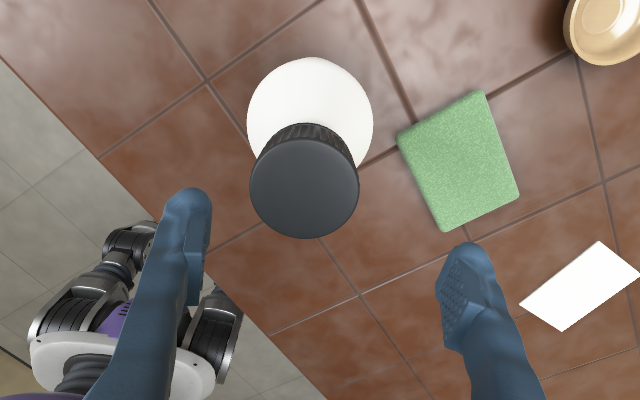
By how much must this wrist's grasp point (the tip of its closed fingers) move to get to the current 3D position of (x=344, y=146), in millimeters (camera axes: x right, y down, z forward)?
(3, -36, -37)

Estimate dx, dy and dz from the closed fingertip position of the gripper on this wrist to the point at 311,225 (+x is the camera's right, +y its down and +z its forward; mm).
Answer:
(-7, -11, -37)

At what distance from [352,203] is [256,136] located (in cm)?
7.5

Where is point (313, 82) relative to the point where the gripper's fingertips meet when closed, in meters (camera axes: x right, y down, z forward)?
(-0.007, -0.073, 0.006)

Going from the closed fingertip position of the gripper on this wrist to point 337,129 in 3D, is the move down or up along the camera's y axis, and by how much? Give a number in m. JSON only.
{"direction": "up", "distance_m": 0.048}

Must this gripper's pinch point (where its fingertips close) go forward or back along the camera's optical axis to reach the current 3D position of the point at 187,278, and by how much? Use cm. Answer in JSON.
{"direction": "back", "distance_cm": 4.0}

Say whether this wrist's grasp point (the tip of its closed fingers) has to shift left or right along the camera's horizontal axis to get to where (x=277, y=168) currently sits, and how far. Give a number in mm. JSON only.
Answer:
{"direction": "left", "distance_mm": 17}

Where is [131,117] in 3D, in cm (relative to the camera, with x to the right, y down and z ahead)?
(-18.3, -8.0, 29.7)

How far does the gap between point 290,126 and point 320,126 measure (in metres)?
0.010

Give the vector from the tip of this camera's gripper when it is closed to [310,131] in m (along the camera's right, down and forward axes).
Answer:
(-0.007, -0.040, -0.041)

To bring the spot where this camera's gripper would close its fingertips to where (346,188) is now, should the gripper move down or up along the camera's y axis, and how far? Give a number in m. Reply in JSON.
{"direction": "up", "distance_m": 0.022}

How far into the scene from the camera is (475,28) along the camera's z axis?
10.53 inches

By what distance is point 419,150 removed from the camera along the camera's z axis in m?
0.302

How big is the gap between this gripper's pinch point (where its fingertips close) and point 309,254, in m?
0.239

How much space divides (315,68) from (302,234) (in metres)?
0.091

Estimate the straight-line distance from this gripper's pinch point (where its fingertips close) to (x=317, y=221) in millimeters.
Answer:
40

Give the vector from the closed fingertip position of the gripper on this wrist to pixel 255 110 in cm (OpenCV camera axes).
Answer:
(-3.7, -6.3, 1.8)

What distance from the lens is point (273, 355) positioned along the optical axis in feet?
5.656

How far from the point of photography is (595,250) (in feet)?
1.201

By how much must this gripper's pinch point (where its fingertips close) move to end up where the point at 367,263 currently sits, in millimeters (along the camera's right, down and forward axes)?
(54, 59, 240)
